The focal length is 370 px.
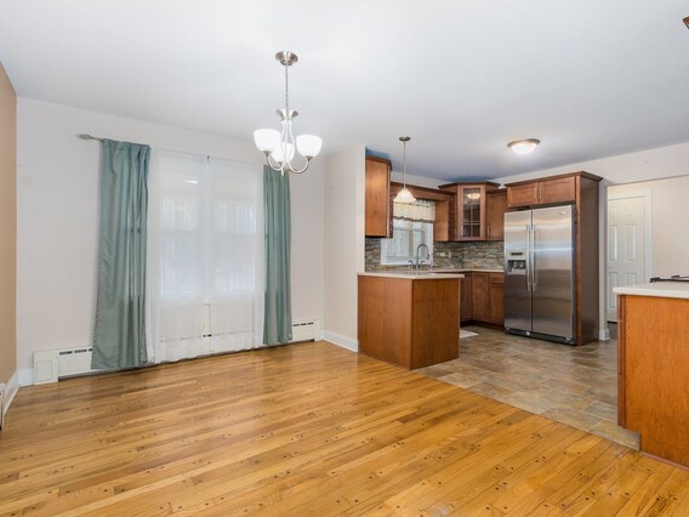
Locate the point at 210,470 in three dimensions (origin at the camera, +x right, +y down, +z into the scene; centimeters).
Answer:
(-72, 113, 201)

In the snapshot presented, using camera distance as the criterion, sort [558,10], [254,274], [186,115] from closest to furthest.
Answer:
[558,10]
[186,115]
[254,274]

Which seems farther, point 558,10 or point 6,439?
point 6,439

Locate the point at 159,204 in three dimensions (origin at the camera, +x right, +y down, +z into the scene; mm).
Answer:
(-1924, -563, 3936)

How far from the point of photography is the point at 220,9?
209 cm

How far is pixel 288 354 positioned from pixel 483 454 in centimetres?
267

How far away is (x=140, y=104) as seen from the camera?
346cm

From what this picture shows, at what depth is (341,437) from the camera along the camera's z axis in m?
2.35

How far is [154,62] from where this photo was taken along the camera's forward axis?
2.70 meters

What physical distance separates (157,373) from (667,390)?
4044mm

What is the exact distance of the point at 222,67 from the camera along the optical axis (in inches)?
108

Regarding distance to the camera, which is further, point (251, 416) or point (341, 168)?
point (341, 168)

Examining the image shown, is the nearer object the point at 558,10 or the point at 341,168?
the point at 558,10

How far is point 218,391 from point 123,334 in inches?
50.0

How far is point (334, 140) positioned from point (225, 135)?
4.11ft

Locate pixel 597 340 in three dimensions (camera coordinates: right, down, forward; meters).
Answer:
(3.56, 1.15, 5.07)

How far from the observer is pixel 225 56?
8.48 feet

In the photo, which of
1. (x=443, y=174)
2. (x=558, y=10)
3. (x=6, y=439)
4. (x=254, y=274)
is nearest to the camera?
(x=558, y=10)

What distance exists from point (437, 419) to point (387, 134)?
2.97 metres

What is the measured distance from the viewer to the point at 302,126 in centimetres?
389

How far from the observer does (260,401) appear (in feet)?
9.74

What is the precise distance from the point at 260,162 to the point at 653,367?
4.17 meters

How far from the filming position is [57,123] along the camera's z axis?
353cm
